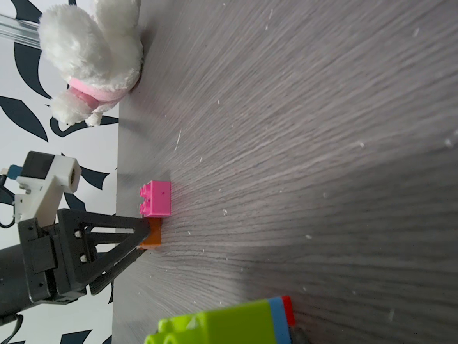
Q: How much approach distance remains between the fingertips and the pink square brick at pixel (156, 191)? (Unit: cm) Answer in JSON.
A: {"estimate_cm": 16.1}
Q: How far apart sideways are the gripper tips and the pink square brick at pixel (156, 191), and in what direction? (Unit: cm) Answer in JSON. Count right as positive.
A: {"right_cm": -8.0}
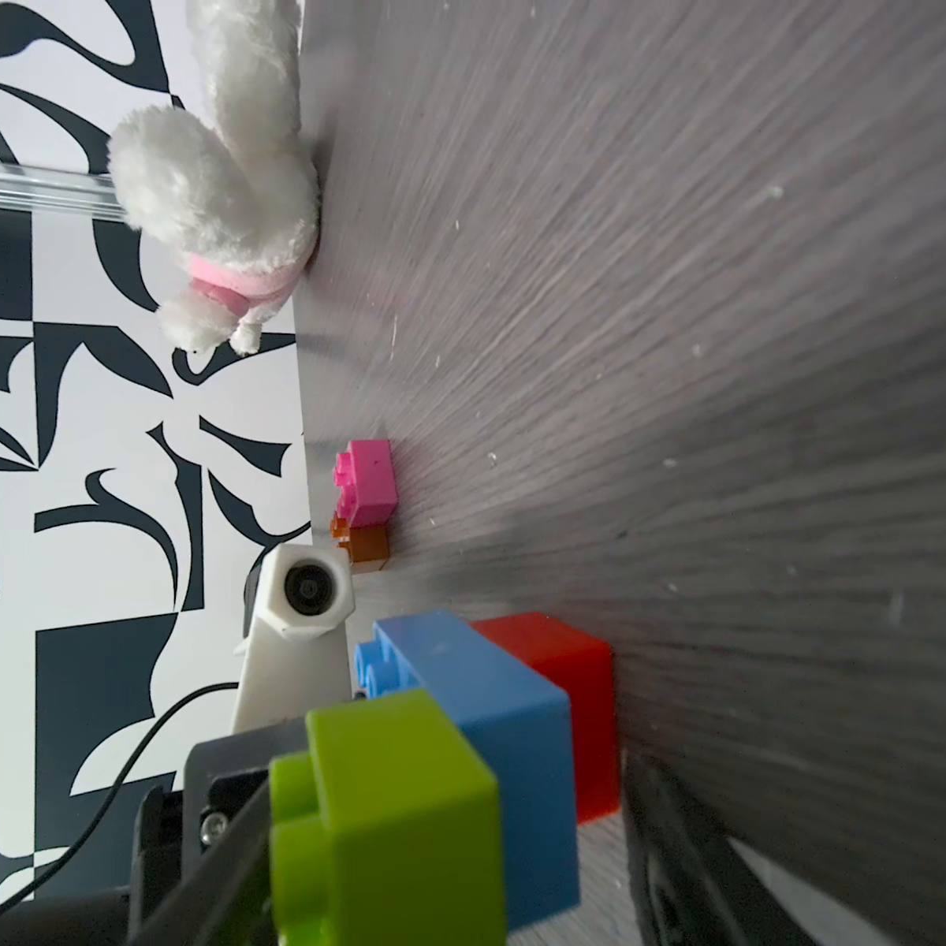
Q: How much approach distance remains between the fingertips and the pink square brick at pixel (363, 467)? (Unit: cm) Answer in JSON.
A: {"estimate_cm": 16.3}
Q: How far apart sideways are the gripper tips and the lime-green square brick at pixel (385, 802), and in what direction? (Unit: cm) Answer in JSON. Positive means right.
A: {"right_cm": -1.3}
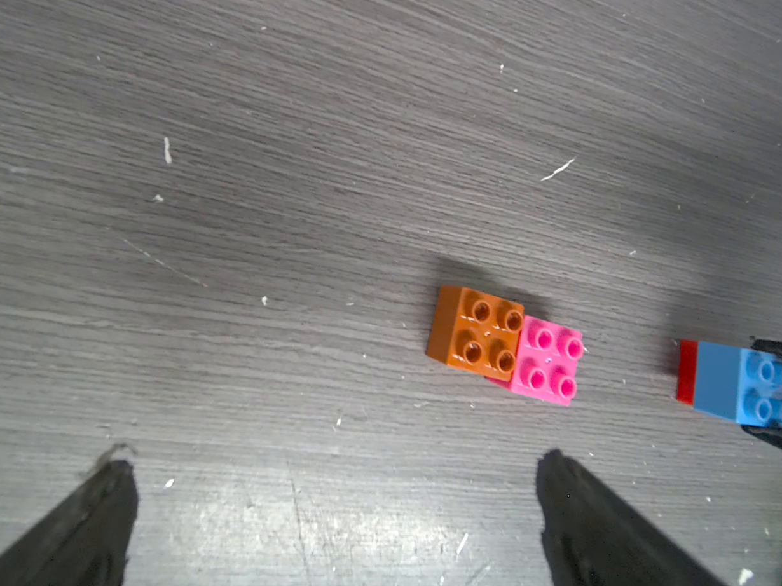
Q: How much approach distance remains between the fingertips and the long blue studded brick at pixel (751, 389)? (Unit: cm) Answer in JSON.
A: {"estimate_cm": 7.9}
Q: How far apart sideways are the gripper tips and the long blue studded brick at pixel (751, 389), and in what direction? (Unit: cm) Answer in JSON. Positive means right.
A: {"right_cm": 18.6}
